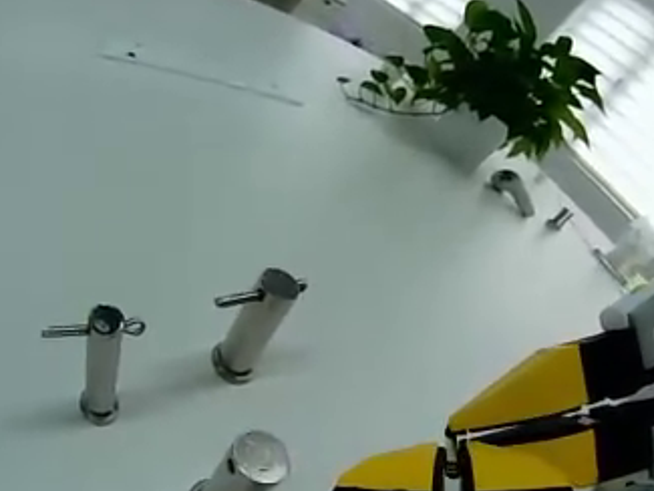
The scene depth at the bare pin at (240, 481) is 5 in.
The scene depth at the spot at (614, 186) is 77 in.
The scene depth at the spot at (602, 170) is 79 in.
The scene depth at the spot at (149, 371) is 8 in.
The scene depth at the spot at (552, 67) is 29 in.
The scene depth at the spot at (230, 373) is 8 in.
Depth-wise, of the spot at (435, 85) and the spot at (548, 232), the nearer is the spot at (435, 85).
The bare pin at (240, 481) and the spot at (230, 373) sit about 4 in from each other.
